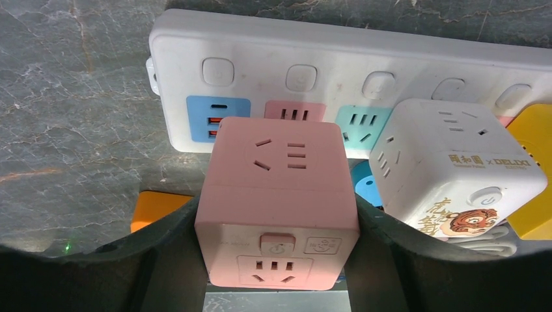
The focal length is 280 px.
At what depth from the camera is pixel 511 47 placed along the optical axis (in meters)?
0.16

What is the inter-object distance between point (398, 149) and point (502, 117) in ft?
0.27

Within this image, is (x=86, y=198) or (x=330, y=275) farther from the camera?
(x=86, y=198)

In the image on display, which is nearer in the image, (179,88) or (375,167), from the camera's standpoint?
(179,88)

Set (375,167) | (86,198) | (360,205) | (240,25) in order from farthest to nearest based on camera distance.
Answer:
(86,198), (375,167), (240,25), (360,205)

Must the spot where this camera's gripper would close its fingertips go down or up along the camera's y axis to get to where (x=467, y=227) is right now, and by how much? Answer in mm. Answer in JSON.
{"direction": "down", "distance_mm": 20}

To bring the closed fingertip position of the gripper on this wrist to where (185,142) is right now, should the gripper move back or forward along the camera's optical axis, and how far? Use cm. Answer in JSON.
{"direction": "forward", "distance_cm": 2.0}

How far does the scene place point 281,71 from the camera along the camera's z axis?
0.14m

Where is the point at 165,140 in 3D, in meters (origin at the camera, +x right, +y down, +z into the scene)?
(-0.086, -0.013, 0.208)

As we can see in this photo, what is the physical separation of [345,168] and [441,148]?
0.05 m

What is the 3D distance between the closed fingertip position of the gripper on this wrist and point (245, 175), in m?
0.04

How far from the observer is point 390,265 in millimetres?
76

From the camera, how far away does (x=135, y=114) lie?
18.9 cm

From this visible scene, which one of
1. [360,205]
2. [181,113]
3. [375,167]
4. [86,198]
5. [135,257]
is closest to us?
[135,257]

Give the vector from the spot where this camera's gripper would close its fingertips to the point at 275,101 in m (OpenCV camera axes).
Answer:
(-0.001, -0.049, 0.003)

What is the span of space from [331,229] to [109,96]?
0.535 ft

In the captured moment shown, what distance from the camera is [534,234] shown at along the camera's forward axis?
0.539 ft

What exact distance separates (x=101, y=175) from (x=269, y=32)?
19.0cm

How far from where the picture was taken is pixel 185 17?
132 millimetres

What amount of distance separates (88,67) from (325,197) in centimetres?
15.6

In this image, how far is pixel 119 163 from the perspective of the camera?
0.732ft

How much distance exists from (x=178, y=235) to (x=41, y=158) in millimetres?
198

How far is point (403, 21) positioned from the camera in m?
0.15

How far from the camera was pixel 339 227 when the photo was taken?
3.79 inches

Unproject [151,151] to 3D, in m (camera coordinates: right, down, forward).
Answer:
(-0.099, -0.004, 0.216)

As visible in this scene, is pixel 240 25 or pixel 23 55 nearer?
pixel 240 25

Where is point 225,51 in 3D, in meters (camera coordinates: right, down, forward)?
(-0.025, -0.049, 0.129)
